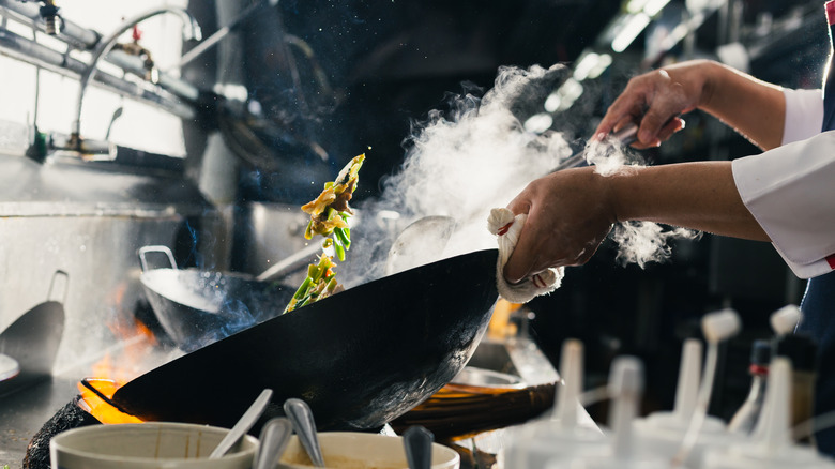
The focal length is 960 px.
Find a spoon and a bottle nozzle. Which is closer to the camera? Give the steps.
Spoon: pixel (443, 227), depth: about 114.7 cm
Bottle nozzle: pixel (570, 383), depth: about 65.3 cm
Compare the depths: 65.3 < 114.7
Closer: bottle nozzle
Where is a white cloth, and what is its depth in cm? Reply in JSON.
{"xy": [505, 248], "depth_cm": 98.9}
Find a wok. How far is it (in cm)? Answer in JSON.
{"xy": [334, 352], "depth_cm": 91.7}
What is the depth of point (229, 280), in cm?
143.0
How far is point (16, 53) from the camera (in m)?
1.24
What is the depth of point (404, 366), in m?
0.95
